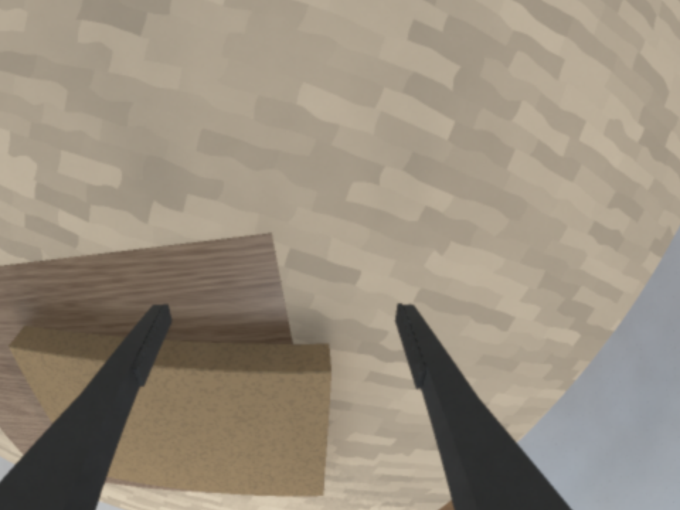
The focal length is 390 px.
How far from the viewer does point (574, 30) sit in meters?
0.14

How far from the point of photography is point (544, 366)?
0.25 m

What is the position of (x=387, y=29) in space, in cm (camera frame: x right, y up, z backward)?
(2.1, 9.2, -14.1)

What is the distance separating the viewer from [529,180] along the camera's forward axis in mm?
180

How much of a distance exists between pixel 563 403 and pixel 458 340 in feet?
1.37

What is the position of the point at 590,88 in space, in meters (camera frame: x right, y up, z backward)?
(0.130, 0.081, -0.158)

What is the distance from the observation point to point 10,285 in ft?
0.60

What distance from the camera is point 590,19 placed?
0.462ft

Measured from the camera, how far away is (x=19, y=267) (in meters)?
0.18

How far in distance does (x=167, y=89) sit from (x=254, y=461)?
0.754 ft

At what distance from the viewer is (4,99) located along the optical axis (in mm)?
132

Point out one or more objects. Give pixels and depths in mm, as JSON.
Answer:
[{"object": "box", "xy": [201, 410], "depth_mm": 206}]

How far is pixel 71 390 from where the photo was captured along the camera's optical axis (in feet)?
0.64
